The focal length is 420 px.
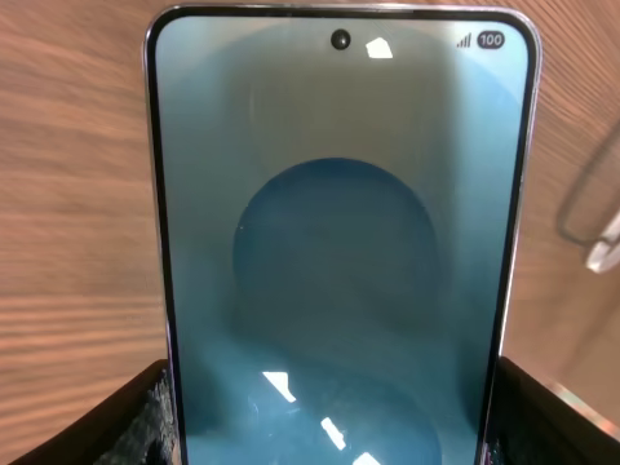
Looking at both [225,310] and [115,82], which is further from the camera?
[115,82]

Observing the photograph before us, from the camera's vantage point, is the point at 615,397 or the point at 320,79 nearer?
the point at 320,79

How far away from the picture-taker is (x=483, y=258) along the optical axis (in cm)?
8.4

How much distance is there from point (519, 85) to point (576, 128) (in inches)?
10.07

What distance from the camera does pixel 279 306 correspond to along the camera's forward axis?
8.9cm

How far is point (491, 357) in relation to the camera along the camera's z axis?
8.8 centimetres

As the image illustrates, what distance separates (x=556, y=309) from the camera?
0.497 meters

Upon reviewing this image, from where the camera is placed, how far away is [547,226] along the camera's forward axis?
344mm

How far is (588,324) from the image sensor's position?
0.662 meters

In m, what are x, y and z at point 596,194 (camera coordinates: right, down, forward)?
(0.263, -0.035, 0.369)

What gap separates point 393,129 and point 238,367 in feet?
0.196

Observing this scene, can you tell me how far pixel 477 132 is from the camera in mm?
79

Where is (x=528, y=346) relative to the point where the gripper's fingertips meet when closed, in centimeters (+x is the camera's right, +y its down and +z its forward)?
(27.8, 11.4, 42.8)

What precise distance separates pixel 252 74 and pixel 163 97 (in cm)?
1.7

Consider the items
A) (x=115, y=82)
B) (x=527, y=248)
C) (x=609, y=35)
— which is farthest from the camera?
(x=527, y=248)

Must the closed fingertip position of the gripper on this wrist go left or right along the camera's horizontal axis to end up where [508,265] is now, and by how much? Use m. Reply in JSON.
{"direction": "right", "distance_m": 0.038}

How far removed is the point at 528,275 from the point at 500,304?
34.0cm

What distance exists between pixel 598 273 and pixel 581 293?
0.034 metres

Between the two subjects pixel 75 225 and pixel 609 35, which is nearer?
pixel 75 225

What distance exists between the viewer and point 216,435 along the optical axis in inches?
3.72

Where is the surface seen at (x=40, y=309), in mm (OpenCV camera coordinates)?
(-88, 25, 141)

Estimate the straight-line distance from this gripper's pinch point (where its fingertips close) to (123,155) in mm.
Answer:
90

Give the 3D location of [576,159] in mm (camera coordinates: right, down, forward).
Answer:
(204, -56, 308)

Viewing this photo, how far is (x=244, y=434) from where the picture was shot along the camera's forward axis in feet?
0.314

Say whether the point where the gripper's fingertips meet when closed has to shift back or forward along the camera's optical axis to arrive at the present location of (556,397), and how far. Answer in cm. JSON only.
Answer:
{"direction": "back", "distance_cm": 2.6}

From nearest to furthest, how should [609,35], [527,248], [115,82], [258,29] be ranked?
[258,29] < [115,82] < [609,35] < [527,248]

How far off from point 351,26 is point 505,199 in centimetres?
4.5
